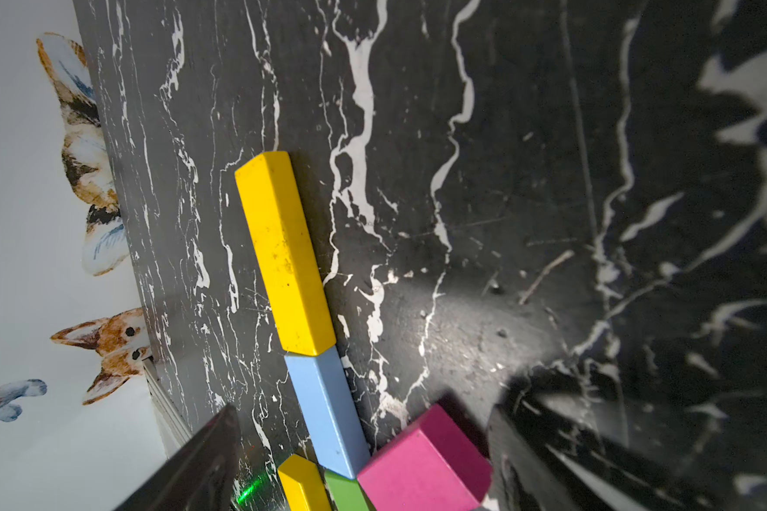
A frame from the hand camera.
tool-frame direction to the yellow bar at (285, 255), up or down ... up
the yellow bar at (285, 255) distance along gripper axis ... 5.3 cm
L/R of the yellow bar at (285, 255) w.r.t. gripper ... left
